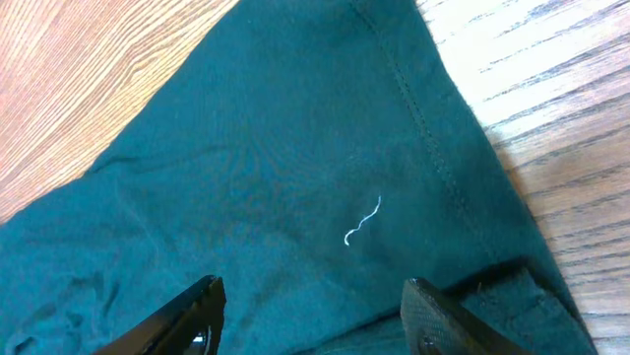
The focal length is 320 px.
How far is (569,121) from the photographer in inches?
4.64

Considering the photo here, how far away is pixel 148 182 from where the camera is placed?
240 millimetres

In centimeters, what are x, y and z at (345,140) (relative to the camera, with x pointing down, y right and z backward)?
(-1.8, 1.7, -16.2)

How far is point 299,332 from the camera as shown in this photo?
187mm

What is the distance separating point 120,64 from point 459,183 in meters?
0.253

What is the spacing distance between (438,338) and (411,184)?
8.6 centimetres

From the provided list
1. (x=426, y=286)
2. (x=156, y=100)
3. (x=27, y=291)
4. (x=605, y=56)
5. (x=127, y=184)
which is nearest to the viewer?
(x=426, y=286)

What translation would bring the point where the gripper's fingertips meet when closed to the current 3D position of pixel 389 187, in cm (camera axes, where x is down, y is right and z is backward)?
(-2.9, 3.7, -5.8)

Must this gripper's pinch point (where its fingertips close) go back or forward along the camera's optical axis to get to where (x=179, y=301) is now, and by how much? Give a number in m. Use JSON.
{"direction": "back", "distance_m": 0.021}

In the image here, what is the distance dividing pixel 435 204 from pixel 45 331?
44.5 centimetres

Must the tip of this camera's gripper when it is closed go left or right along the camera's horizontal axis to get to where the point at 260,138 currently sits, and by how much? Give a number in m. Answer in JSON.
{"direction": "left", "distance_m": 0.030}

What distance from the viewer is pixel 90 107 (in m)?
0.271

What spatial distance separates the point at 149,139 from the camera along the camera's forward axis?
232 mm

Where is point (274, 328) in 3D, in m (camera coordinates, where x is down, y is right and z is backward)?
(0.094, -0.023, -0.196)

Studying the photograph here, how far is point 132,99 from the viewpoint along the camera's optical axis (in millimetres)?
242

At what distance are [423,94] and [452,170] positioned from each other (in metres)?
0.036

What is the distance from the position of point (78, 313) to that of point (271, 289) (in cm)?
25.2

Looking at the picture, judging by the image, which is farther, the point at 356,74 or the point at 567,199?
the point at 356,74

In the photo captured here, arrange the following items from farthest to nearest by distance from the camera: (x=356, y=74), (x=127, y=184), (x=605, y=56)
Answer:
(x=127, y=184), (x=356, y=74), (x=605, y=56)

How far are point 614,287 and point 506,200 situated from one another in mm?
46

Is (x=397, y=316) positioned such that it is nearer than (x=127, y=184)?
Yes

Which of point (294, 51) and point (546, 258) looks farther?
point (294, 51)

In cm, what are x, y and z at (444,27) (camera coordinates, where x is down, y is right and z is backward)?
(-6.3, 5.6, -13.5)

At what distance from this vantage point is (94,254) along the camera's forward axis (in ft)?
0.939

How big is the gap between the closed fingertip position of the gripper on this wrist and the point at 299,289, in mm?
95

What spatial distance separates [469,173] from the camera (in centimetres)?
13.5

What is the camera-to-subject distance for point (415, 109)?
0.471ft
